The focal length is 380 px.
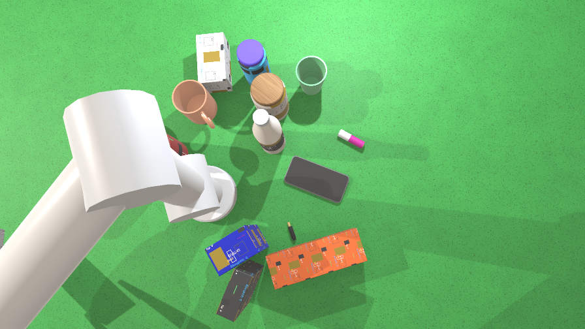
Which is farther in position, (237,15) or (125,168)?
(237,15)

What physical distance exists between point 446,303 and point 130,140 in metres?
0.772

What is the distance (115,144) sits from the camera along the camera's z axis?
386mm

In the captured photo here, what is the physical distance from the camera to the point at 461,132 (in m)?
0.917

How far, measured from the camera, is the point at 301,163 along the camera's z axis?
0.917 m

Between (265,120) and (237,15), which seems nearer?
(265,120)

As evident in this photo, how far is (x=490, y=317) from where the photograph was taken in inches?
33.59

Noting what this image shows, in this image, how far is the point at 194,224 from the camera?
3.012 ft

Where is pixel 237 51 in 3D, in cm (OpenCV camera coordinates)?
(-11.6, -24.0, 81.9)

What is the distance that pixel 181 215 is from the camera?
0.703m

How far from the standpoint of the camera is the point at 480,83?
931 mm

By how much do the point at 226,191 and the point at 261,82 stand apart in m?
0.263

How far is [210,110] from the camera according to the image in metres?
0.910

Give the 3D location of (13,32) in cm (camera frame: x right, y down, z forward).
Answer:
(-74.0, -34.9, 101.7)

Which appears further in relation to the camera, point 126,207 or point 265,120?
point 265,120

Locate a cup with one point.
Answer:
(311, 74)

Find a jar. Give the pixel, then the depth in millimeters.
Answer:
[269, 94], 810 millimeters

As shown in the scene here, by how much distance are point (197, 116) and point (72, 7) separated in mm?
495

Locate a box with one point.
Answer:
(315, 258)

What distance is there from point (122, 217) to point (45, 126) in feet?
1.030
